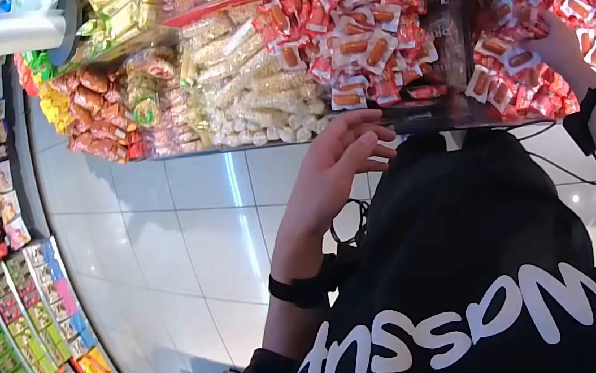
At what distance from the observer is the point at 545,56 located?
1.357 feet

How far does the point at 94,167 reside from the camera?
217.8cm

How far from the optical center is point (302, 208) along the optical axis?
337 mm

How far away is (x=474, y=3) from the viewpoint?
1.804 ft

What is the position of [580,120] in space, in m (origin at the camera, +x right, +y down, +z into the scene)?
(0.389, -0.095, 0.363)

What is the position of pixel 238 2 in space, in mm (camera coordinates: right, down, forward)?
(-132, -338, 588)

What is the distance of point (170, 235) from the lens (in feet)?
6.996

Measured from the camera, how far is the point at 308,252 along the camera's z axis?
35.6 centimetres

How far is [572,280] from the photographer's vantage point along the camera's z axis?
18.7cm

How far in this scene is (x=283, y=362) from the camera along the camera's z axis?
0.352m

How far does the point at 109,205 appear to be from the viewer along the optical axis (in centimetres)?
226.2

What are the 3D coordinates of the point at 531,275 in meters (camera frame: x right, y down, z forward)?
(0.166, 0.068, 0.207)
